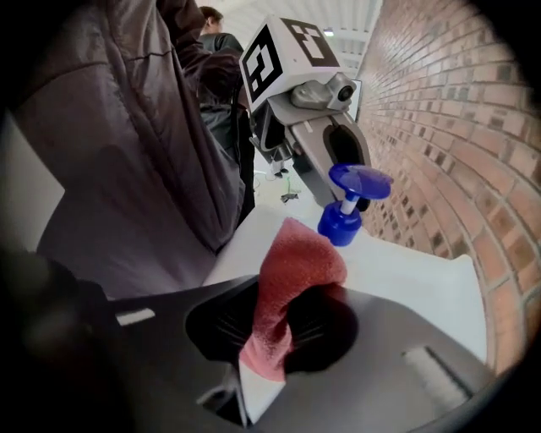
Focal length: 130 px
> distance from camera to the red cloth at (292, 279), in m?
0.069 m
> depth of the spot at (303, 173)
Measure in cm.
11.6 cm
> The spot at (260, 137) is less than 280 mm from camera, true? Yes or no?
Yes
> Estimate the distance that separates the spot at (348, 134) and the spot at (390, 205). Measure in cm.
74.4 cm
